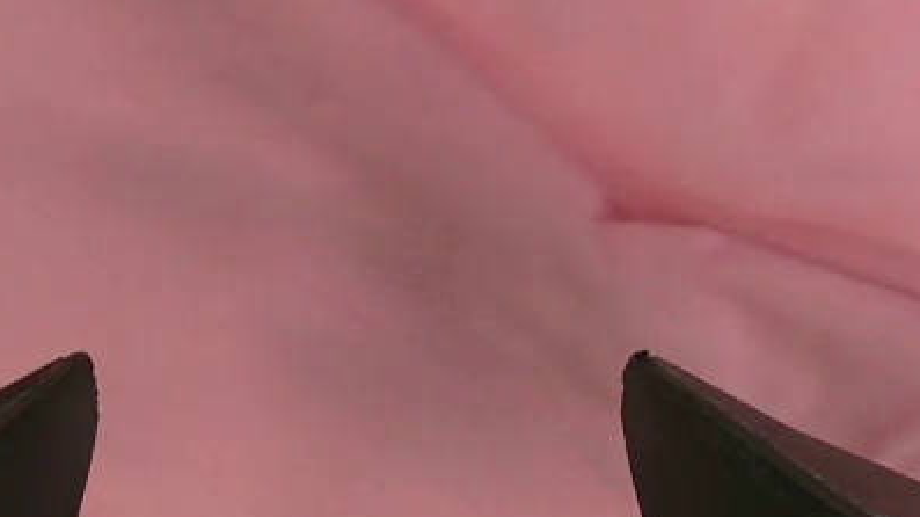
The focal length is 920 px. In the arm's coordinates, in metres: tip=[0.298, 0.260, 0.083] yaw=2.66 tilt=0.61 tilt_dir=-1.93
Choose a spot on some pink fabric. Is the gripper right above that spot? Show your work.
Pink fabric: pixel (364, 68)
Spot straight below the gripper: (386, 264)
Gap right in the image ~ -0.005 m
Gap up in the image ~ 0.046 m
Image right, in the arm's axes = (cos(yaw), sin(yaw)) = (cos(2.66), sin(2.66)) = (-0.886, 0.463)
Image up, in the arm's axes = (-sin(yaw), cos(yaw)) = (-0.463, -0.886)
Move = gap right * image right + gap up * image up = -0.005 * (-0.886, 0.463) + 0.046 * (-0.463, -0.886) = (-0.017, -0.043) m
Goal = tip + move = (0.298, 0.260) + (-0.017, -0.043) = (0.281, 0.217) m
Distance to move = sqrt((-0.017)**2 + (-0.043)**2) = 0.046 m
Lined up (within 0.02 m)? 0.046 >= 0.02, so no
